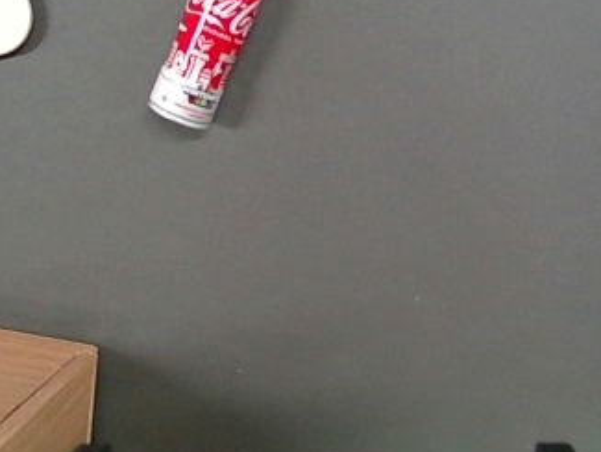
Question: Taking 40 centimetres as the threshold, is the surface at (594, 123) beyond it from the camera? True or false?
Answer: True.

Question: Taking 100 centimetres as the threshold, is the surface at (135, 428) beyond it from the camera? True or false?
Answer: False.

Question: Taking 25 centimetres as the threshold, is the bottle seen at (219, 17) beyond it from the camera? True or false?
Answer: True.

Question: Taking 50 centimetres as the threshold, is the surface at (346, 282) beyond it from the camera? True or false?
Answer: True.

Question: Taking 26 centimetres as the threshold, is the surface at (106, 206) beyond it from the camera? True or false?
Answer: True.

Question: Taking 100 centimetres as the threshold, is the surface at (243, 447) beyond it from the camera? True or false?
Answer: False.

